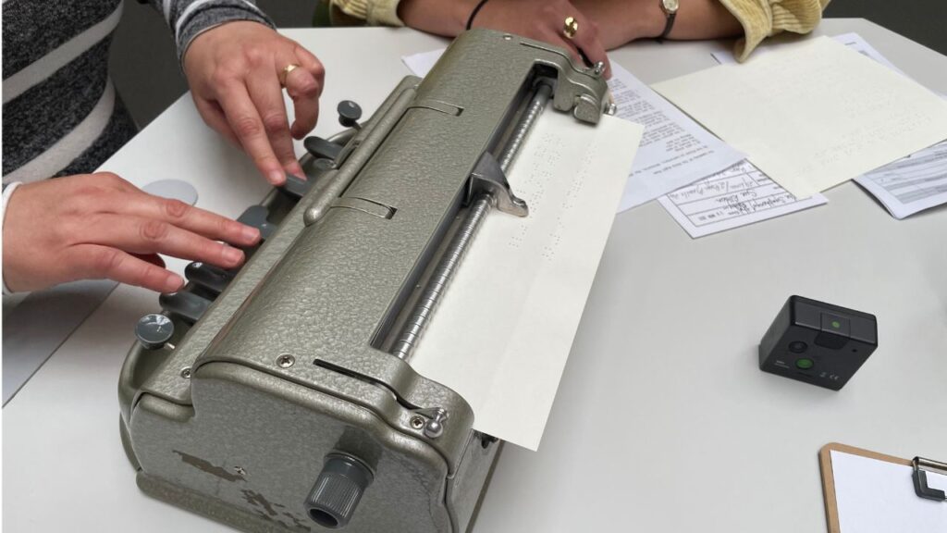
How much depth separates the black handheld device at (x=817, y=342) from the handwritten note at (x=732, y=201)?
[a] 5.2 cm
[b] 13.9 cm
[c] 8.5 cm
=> [b]
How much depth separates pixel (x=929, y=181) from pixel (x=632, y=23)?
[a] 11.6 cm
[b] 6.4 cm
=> [a]
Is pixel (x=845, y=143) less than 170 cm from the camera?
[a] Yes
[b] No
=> [a]
